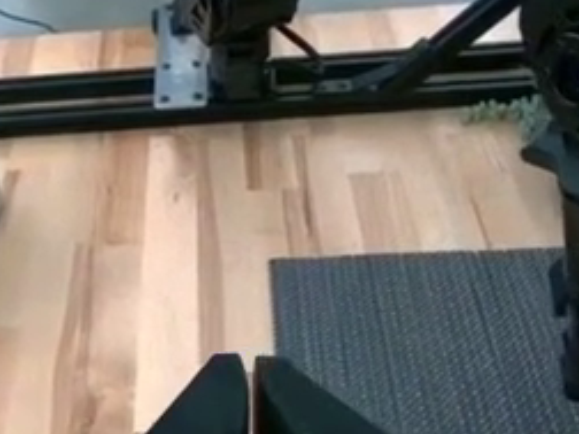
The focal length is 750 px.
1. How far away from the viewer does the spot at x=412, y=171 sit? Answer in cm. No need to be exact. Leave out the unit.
66
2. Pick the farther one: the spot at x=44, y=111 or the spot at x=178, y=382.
spot at x=44, y=111
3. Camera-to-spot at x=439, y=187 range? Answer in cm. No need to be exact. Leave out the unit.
65
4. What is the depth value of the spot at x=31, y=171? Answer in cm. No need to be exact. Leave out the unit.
66
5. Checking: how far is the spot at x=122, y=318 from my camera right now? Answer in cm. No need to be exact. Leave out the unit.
54
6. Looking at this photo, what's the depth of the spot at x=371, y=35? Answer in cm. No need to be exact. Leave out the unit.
79
